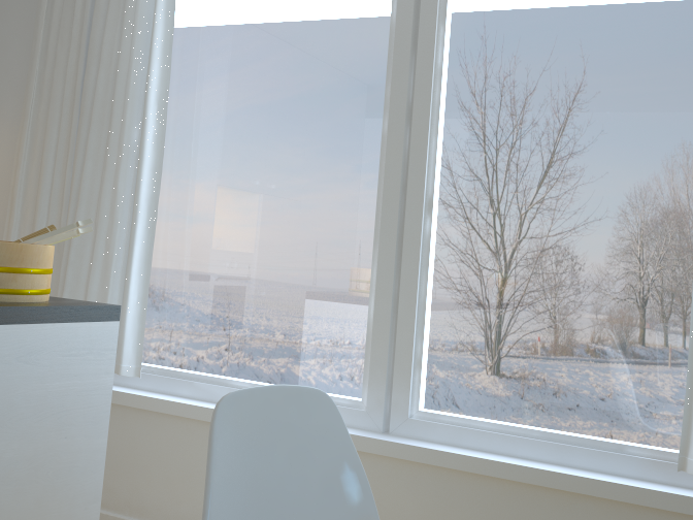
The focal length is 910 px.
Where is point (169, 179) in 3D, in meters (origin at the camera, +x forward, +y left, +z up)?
(3.63, 0.71, 0.32)

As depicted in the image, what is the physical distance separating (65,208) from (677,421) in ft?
7.68

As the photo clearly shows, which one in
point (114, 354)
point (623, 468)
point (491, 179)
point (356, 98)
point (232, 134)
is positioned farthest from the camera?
point (232, 134)

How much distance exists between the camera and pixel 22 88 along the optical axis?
386 centimetres

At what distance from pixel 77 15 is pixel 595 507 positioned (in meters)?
2.66

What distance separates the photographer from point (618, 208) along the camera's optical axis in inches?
115

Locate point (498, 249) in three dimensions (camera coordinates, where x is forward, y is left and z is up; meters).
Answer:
(3.07, -0.50, 0.04)

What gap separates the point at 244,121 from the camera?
138 inches

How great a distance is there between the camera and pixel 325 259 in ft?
10.9

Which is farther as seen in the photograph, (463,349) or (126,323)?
(126,323)

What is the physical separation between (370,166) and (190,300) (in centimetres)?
90

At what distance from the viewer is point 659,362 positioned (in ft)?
9.39

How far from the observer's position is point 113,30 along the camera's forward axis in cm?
357

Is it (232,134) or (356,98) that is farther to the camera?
(232,134)

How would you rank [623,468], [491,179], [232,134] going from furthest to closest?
1. [232,134]
2. [491,179]
3. [623,468]

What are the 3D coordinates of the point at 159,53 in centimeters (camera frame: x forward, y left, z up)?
(351, 74, 81)

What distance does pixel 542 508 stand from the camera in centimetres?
290

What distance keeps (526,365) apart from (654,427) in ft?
1.35

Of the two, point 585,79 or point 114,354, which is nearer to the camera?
point 114,354

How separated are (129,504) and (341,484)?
221cm

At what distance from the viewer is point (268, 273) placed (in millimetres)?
3425

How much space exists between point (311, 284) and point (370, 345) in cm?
32

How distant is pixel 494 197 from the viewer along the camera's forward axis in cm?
308
